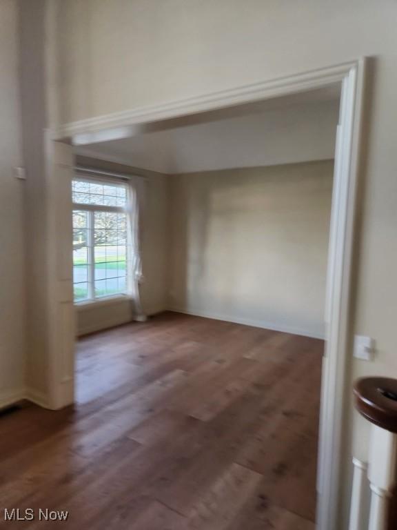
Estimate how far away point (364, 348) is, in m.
1.549
